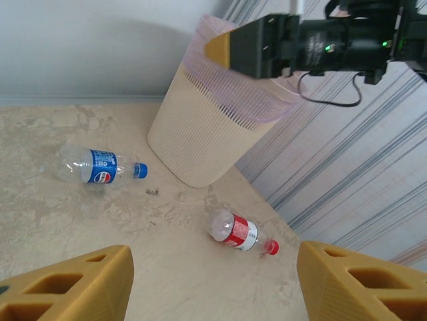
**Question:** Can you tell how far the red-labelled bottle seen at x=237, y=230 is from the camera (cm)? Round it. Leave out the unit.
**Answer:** 49

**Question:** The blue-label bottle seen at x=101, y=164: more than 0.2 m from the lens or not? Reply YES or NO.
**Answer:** YES.

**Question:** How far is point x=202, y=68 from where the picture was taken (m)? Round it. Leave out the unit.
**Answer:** 0.45

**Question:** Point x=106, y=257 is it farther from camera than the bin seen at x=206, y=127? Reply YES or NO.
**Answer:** NO.

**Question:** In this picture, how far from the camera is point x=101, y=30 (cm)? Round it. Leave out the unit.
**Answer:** 60

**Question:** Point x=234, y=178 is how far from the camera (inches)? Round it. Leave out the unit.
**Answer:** 29

